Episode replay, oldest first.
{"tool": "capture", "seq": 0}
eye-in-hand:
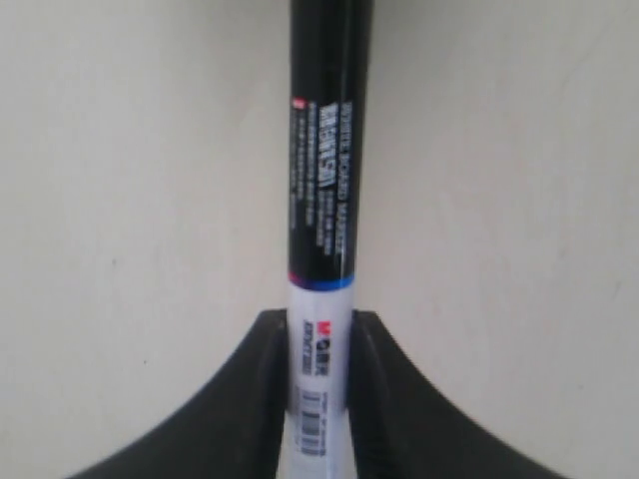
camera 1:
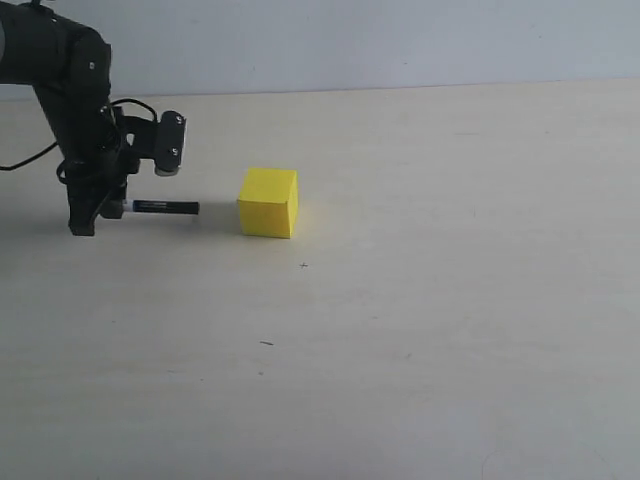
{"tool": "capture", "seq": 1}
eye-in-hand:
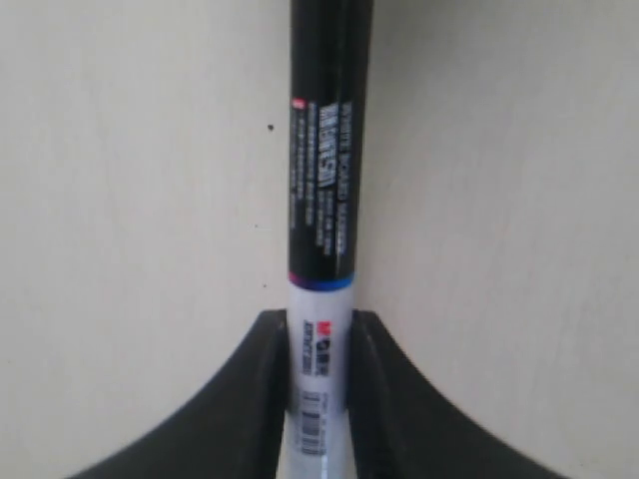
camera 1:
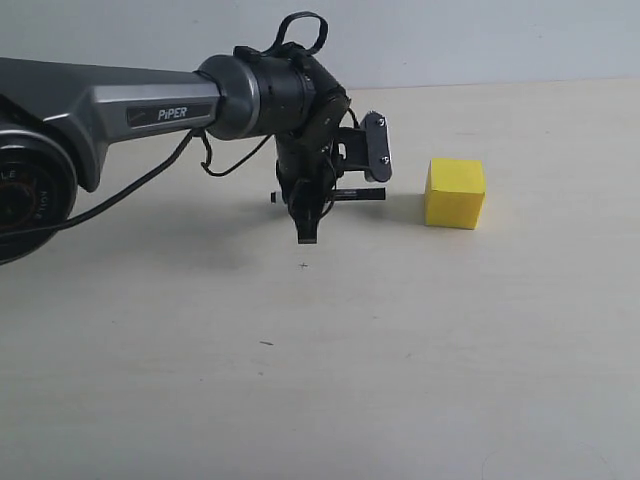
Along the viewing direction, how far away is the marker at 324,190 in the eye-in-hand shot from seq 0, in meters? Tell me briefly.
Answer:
Roughly 0.085 m.
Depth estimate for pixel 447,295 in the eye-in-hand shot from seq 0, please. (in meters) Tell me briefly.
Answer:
0.142 m, roughly.
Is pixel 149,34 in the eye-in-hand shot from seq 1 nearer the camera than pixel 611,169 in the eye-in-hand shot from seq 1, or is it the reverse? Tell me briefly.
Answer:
The closer one is pixel 611,169 in the eye-in-hand shot from seq 1.
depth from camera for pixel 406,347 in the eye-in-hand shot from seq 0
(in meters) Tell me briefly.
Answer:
Roughly 0.154 m.
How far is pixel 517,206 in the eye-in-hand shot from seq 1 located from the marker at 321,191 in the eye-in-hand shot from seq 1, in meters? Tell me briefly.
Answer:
It's about 0.046 m.
